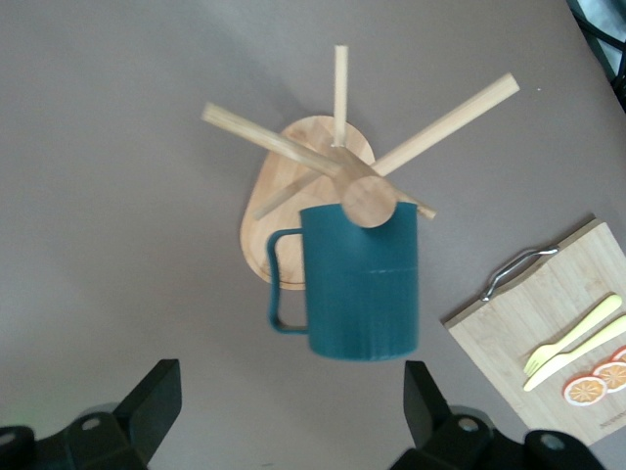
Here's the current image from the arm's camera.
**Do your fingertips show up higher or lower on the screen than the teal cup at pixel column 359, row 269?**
Lower

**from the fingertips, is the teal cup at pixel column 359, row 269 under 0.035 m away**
Nope

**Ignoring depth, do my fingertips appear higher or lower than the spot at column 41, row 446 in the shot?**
Higher

